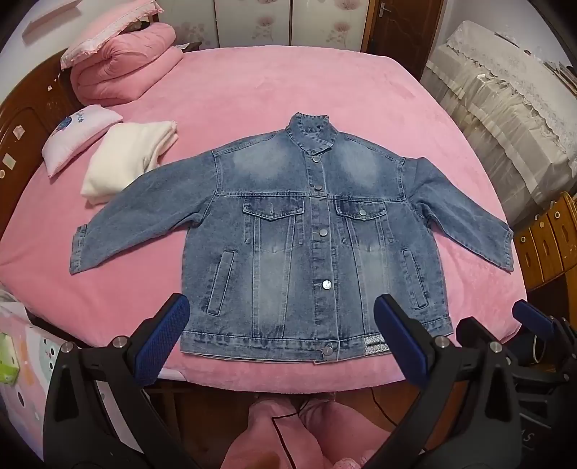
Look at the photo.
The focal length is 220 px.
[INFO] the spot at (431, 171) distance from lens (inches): 24.2
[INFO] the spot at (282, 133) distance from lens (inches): 27.1
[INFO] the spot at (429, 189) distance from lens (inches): 23.0
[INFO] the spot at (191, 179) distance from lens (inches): 22.9
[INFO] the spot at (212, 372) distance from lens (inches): 14.8
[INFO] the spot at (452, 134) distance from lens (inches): 32.1
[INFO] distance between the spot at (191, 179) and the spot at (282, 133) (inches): 13.1
